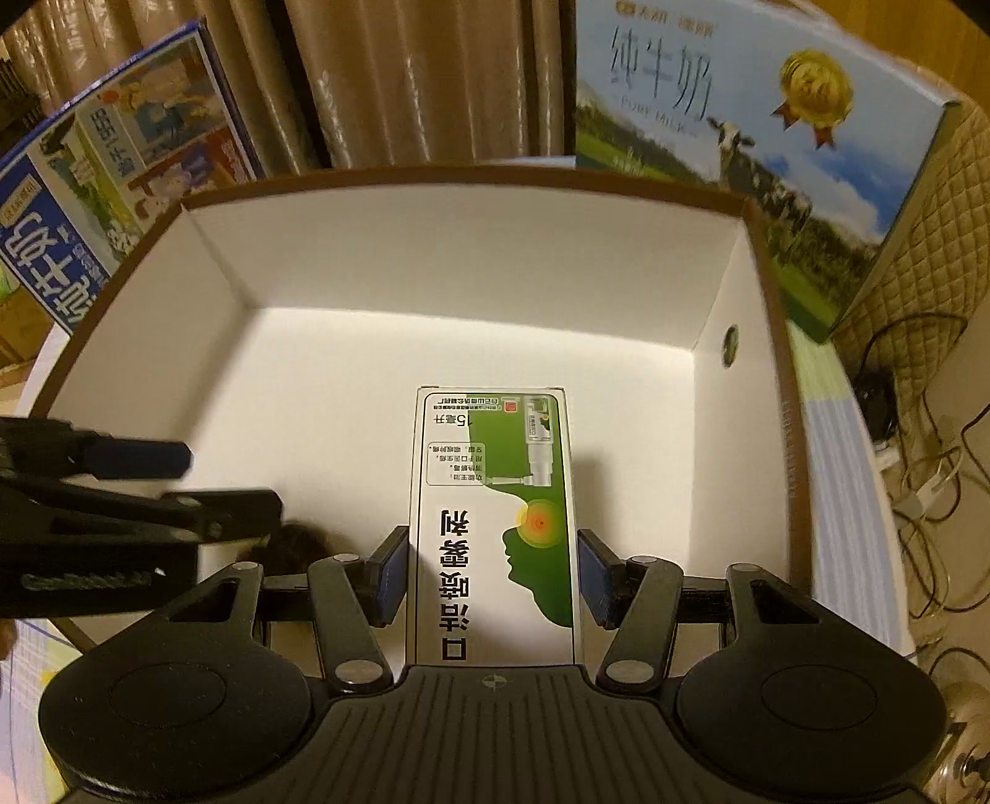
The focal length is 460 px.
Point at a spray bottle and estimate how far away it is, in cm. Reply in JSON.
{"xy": [495, 514], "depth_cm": 13.8}
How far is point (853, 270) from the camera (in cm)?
20.8
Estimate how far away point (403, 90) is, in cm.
99.6
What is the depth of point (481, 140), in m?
1.188
